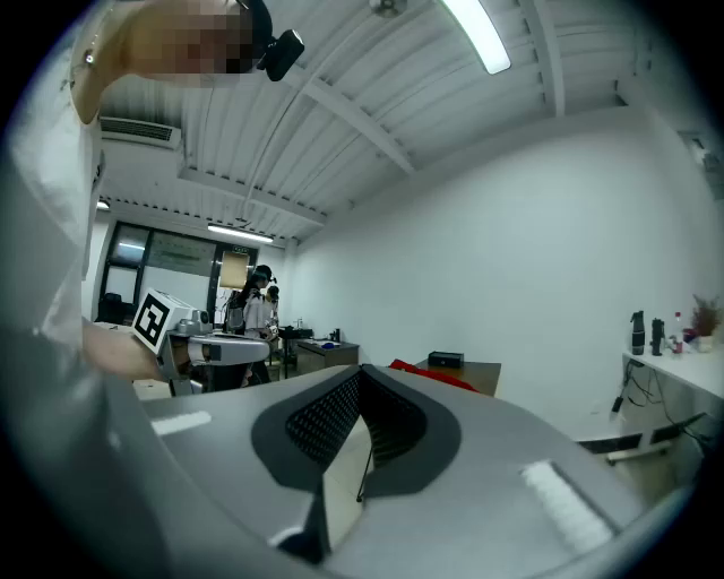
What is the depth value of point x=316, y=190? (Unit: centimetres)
around 232 centimetres
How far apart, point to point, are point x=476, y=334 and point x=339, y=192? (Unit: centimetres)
around 248 centimetres
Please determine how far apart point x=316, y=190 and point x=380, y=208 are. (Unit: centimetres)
around 107 centimetres
